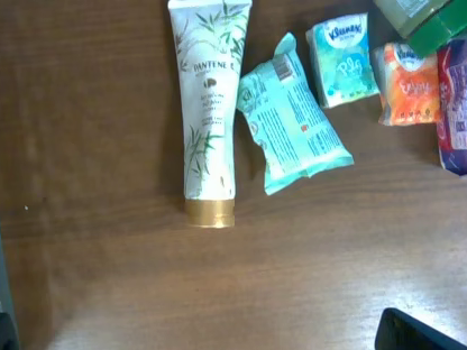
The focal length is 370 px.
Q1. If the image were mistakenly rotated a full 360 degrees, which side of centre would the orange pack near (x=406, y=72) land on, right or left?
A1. right

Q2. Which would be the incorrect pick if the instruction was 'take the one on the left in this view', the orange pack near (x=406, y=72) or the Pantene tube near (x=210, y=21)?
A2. the orange pack

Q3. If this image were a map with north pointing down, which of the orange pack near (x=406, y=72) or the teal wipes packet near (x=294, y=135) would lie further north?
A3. the teal wipes packet

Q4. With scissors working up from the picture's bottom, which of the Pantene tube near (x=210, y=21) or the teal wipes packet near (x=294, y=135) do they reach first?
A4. the teal wipes packet

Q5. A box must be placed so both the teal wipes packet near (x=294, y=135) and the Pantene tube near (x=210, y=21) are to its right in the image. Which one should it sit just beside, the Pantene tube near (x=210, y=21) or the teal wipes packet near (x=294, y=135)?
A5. the Pantene tube

